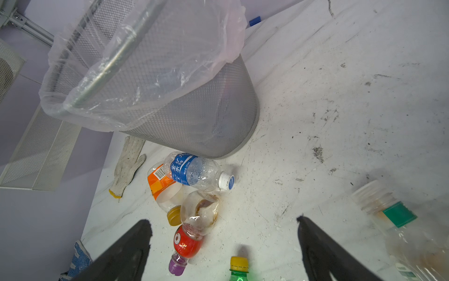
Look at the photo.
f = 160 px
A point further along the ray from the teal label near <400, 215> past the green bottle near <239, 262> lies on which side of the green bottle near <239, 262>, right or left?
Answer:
Left.
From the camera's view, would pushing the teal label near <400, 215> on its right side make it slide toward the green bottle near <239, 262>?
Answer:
Yes.
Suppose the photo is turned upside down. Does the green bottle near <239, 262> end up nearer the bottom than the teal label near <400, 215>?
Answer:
No.
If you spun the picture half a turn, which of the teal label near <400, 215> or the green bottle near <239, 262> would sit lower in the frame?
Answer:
The teal label.
